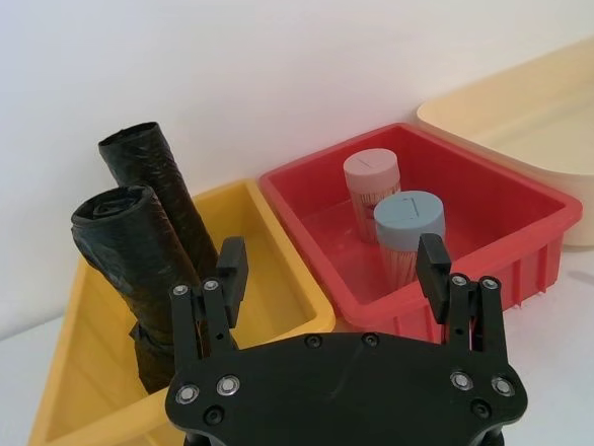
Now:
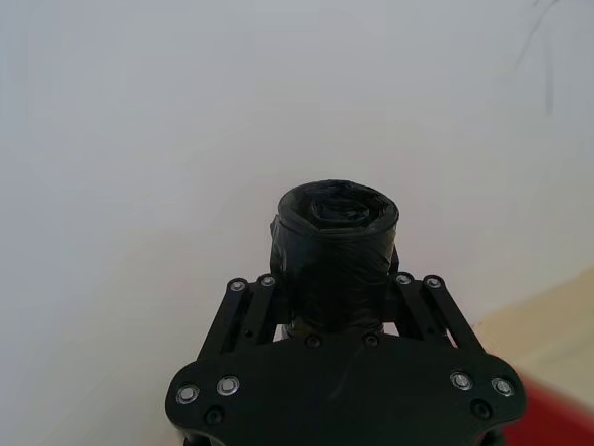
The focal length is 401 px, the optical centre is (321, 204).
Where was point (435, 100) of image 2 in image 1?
out of view
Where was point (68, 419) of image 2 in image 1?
[39, 165]
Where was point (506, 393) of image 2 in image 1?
on the gripper
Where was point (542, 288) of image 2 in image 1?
[512, 65]
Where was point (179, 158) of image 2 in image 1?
out of view
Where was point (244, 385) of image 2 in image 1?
on the gripper
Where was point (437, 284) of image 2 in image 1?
on the gripper
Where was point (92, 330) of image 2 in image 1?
[38, 88]
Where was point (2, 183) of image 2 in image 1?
out of view
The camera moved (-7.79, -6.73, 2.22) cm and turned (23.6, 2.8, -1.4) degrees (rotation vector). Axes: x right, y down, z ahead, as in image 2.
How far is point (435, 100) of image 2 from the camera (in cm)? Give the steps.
Match in image 1: out of view, so can't triangulate
Estimated depth: about 43.1 cm
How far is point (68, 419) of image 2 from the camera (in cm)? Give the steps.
Match in image 1: (39, 165)
Lens distortion: small
With the camera's turn undone = (39, 165) rotated by (-23.6, -2.8, 1.4) degrees = (-6, 328)
Disparity in y = 328 - 419 = -91 px
Pixels from centre = 328 - 204 = 124 px
Depth = (focal length * move down - pixels from centre * move ahead) / disparity = (401 * (-6.73) - 124 * 2.22) / (-91) = (-2698.73 - 275.28) / (-91) = -2974.01 / (-91) = 32.7 cm
